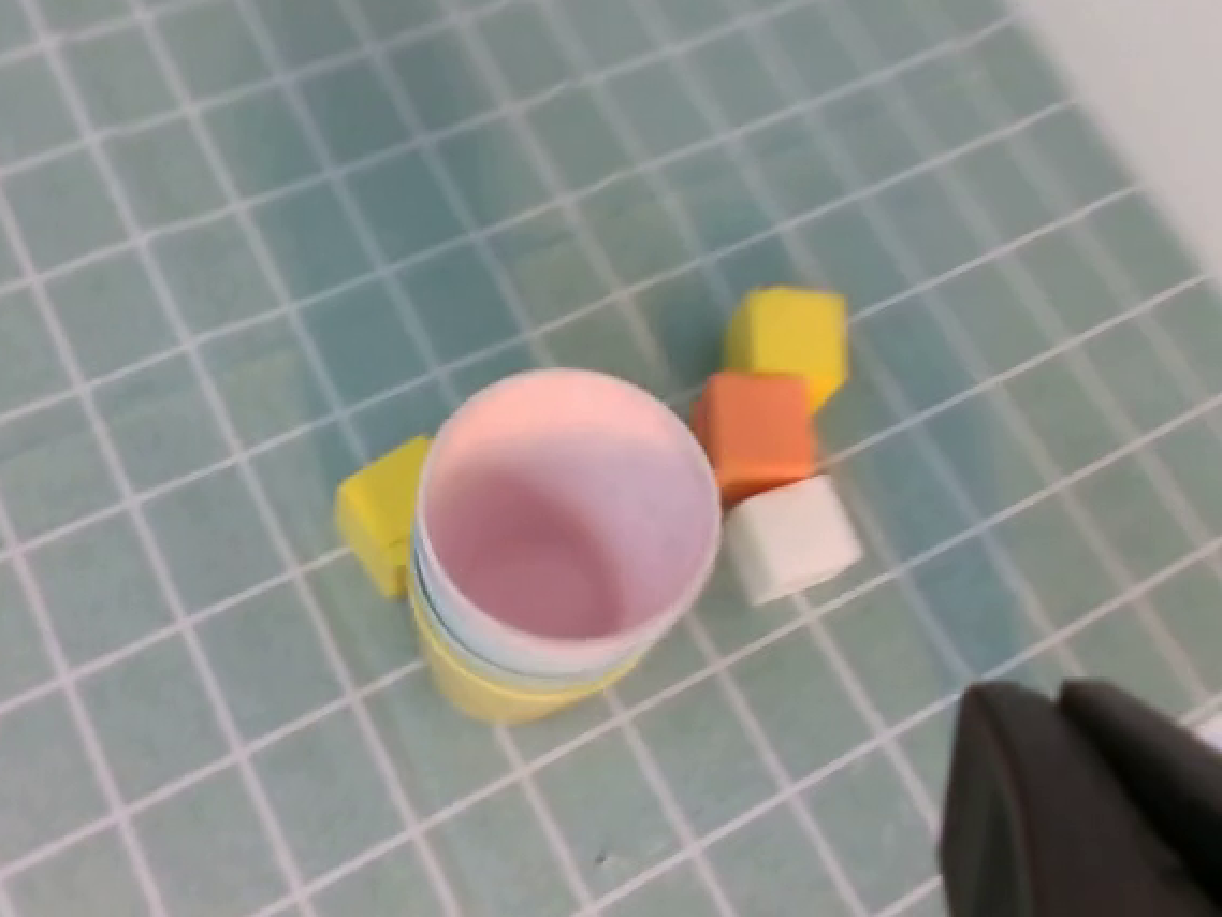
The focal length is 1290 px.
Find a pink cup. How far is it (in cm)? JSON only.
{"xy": [570, 507], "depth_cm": 39.4}
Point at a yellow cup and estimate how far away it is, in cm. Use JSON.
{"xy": [479, 696], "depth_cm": 39.3}
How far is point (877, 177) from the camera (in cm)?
58.2
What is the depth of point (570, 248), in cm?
53.5
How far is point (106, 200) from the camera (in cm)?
50.4
